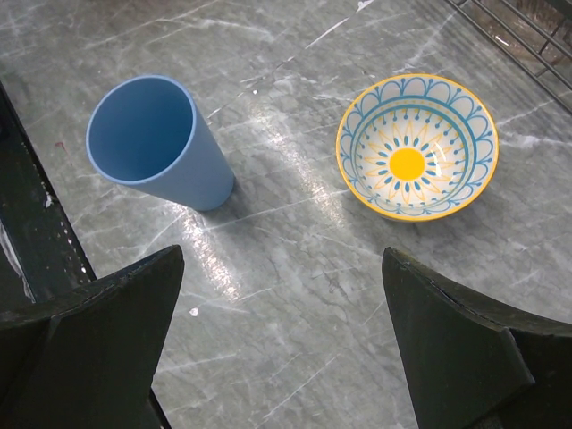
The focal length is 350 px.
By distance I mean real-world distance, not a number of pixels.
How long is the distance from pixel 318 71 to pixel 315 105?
4.4cm

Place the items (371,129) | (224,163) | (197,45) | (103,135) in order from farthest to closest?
(197,45) > (224,163) > (371,129) > (103,135)

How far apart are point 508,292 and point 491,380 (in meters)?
0.285

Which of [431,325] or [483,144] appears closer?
[431,325]

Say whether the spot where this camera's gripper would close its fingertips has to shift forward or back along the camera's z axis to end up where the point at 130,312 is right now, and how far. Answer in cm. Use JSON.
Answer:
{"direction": "back", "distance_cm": 4.6}

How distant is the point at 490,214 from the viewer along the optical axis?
12.75 inches

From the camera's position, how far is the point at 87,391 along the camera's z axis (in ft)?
0.270

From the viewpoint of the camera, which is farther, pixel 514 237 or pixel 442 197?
pixel 514 237

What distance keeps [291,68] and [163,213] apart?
0.703ft

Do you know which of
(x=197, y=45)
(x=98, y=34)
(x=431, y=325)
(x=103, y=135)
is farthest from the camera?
(x=98, y=34)

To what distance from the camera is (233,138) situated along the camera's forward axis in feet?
1.262

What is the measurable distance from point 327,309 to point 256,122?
0.689 ft

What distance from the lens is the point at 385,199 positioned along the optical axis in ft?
0.992

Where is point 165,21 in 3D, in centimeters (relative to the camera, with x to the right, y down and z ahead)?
(-16.0, -24.1, 44.1)

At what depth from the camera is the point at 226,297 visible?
1.127 ft

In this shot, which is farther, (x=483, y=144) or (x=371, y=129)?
(x=371, y=129)

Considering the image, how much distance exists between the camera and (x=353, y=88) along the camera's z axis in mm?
377

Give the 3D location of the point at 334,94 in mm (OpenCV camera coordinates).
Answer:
(45, -128, 379)

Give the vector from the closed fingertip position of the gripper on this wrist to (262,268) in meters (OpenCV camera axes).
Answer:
(-0.024, 0.036, 0.196)

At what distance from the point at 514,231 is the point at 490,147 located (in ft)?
0.324

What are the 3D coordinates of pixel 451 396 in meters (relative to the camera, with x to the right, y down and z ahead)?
(0.038, 0.044, 0.084)

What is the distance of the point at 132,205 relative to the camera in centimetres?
38.5

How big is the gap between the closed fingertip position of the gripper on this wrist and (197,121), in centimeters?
14.6

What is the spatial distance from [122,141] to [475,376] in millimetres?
296

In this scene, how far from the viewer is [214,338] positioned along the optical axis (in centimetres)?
33.6

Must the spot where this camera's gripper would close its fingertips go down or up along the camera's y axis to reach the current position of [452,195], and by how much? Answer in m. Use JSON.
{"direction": "up", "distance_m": 0.032}

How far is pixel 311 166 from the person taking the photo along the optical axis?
1.190 feet
